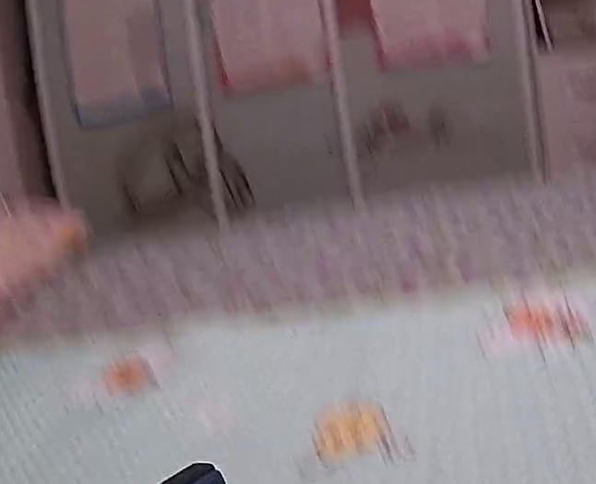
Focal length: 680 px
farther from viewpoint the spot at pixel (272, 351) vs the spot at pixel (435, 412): The spot at pixel (272, 351).
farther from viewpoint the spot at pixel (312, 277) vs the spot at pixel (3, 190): The spot at pixel (3, 190).
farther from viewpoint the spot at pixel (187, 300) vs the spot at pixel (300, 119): The spot at pixel (300, 119).
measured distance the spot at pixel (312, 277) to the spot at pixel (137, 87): 1.86 m.
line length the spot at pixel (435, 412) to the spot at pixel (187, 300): 0.71 m.
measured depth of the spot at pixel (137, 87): 2.86 m.
